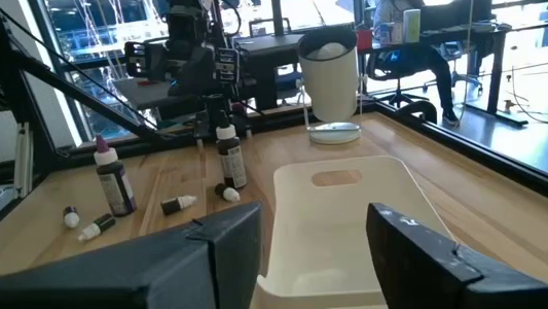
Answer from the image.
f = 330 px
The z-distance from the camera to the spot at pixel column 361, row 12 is 3199mm.
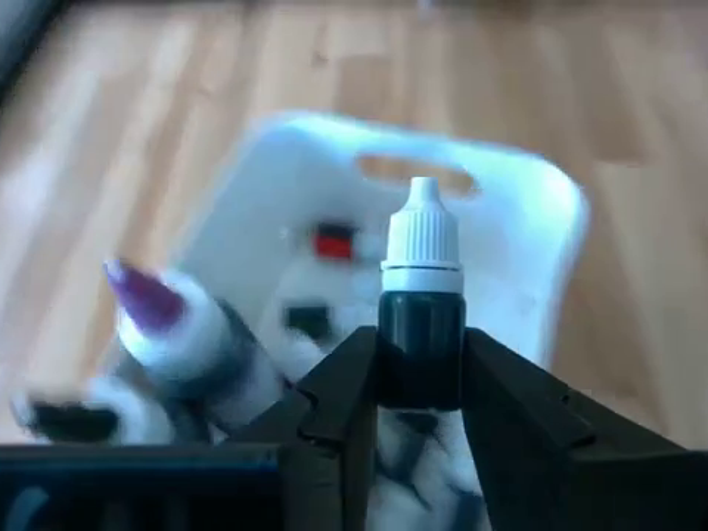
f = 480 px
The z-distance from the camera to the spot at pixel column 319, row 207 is 252mm.
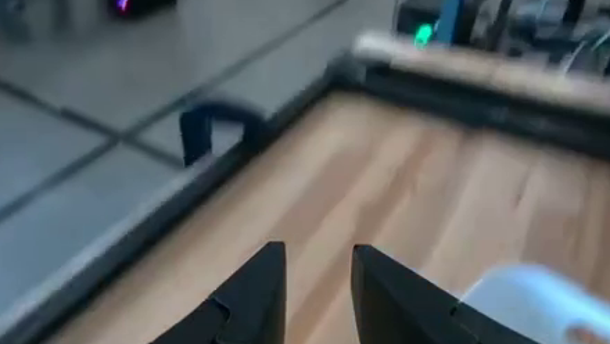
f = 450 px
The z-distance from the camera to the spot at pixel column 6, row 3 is 3019mm.
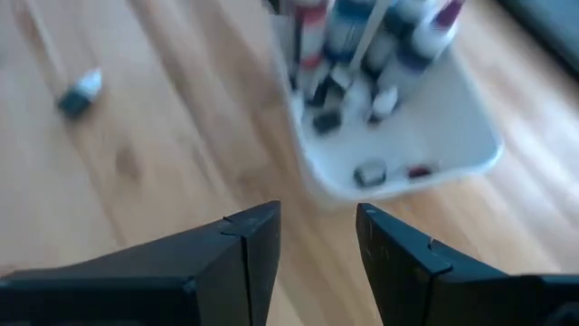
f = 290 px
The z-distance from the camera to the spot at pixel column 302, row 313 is 224mm.
